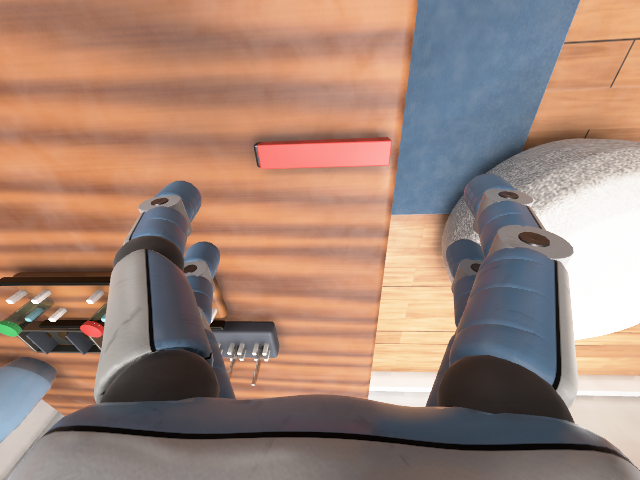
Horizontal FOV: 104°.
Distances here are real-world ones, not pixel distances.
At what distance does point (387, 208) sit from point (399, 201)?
2.763ft

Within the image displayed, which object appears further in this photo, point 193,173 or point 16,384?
point 16,384

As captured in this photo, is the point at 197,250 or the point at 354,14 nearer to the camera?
the point at 197,250

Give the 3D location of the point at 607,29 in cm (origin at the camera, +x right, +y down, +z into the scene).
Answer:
(88.0, -64.4, 76.1)

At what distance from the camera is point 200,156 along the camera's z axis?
26.6 centimetres

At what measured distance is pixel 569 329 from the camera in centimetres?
4.8

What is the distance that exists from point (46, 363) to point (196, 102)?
0.649 metres

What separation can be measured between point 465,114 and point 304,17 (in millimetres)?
908

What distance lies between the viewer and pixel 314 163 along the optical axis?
0.815 ft

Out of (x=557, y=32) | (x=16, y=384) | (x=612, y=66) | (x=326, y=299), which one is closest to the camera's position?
(x=326, y=299)

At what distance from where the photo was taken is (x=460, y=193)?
1.049 meters

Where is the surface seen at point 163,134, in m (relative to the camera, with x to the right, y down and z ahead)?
(-0.161, -0.108, 0.255)

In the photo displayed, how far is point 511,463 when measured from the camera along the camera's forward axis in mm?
27

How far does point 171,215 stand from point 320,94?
19.2cm

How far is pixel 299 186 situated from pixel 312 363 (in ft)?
1.158

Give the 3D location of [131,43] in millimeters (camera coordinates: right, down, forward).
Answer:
(-163, -170, 215)

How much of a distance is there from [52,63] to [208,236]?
0.208m

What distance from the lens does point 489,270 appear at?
0.065 metres

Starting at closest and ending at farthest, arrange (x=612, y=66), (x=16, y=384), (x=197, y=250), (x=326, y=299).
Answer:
1. (x=197, y=250)
2. (x=326, y=299)
3. (x=16, y=384)
4. (x=612, y=66)

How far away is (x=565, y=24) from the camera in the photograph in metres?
0.746

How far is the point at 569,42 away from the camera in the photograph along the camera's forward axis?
2.565ft

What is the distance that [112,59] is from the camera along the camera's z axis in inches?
8.73

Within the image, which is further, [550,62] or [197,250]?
[550,62]
